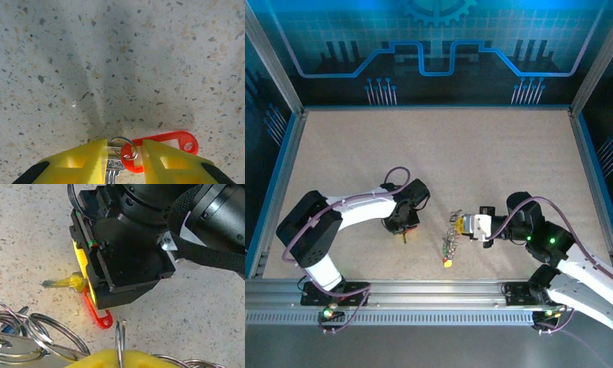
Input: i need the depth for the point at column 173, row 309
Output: Approximately 39.9 cm.
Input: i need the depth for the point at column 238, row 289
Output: Approximately 46.8 cm.
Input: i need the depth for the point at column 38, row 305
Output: Approximately 32.6 cm.
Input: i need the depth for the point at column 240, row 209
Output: Approximately 17.9 cm.
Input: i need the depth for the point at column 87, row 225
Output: Approximately 27.8 cm.
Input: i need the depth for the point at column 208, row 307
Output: Approximately 42.4 cm.
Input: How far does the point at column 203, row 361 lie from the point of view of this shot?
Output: Approximately 37.5 cm.
